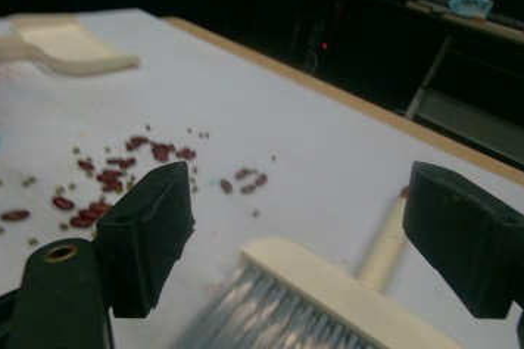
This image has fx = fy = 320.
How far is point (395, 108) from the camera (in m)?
1.756
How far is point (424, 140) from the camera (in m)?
0.474
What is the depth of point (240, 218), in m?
0.256
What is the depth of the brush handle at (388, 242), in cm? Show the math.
Physical size ~ 2.1 cm
Edges: (377, 237), (400, 249)
Size in the image = sqrt((400 - 377)**2 + (249 - 237)**2) = 26 px
Depth = focal length * physical size / size in the image = 320 * 2.1 / 26 = 25.8 cm
